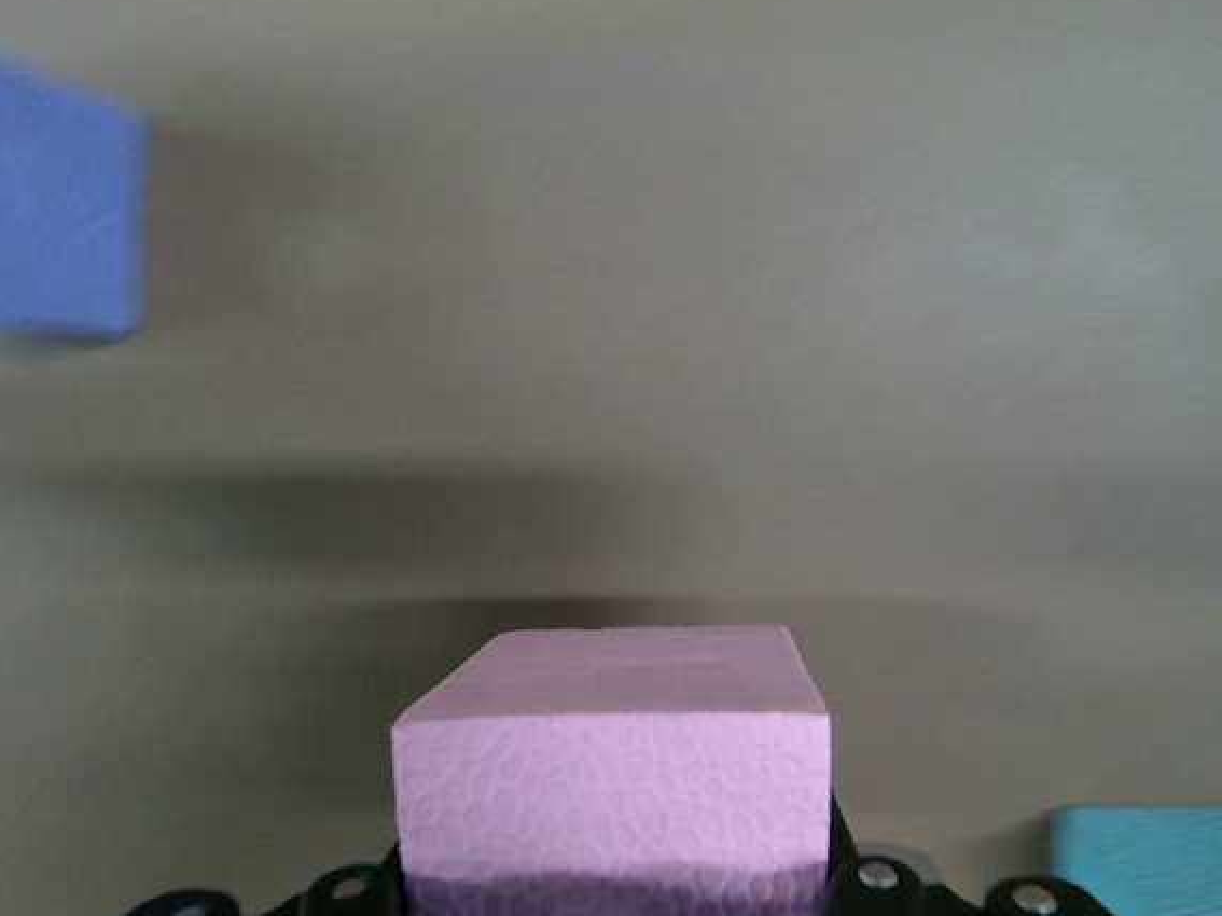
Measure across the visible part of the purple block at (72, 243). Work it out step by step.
True size ≈ 6.1 cm
Edge pixels: (72, 87), (72, 335)
Size in the image = 335 - 87 = 248 px
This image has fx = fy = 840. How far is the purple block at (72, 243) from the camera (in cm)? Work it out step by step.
Distance from the camera = focal length × true size / size in the image = 840 × 6.1 / 248 = 20.7 cm
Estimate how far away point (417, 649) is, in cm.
25.2
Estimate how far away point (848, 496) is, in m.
0.241
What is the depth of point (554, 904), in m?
0.106
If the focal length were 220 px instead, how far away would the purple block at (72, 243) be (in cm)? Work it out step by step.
Distance from the camera = focal length × true size / size in the image = 220 × 6.1 / 248 = 5.4 cm
